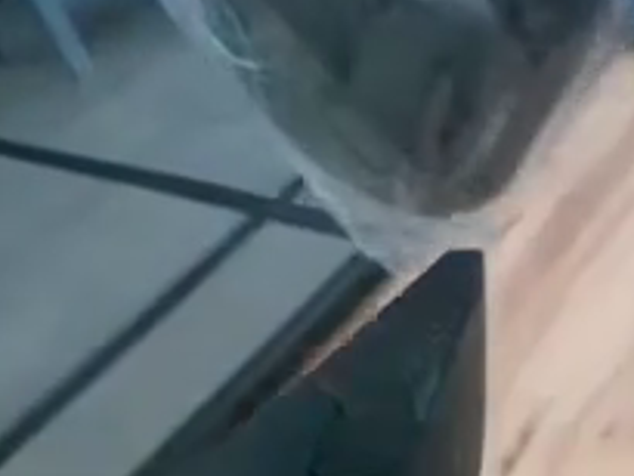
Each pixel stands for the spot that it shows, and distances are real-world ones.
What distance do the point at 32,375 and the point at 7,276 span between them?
19.30 inches

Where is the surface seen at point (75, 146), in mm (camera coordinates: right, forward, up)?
(-728, 3269, 290)

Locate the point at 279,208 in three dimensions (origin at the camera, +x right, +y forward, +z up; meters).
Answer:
(-0.083, 2.525, 0.075)

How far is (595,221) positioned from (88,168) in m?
2.671

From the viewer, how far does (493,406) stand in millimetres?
493

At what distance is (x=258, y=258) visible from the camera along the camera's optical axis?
2380 mm

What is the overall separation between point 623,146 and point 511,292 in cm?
14.2

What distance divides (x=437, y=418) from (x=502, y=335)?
47.0 centimetres

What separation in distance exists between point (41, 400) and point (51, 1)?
178.5cm

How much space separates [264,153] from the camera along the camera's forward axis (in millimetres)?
2796

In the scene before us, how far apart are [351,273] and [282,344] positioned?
0.204 ft

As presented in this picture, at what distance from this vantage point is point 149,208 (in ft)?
9.107

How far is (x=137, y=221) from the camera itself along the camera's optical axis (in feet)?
9.027

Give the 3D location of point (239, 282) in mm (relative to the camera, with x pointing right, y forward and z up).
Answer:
(-162, 2326, -95)

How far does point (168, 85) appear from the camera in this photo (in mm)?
3402

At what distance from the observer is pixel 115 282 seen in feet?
8.315

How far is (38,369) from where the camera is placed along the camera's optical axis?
236.8 cm

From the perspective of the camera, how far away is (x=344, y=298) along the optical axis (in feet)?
1.941

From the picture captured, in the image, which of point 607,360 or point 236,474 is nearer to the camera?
point 236,474
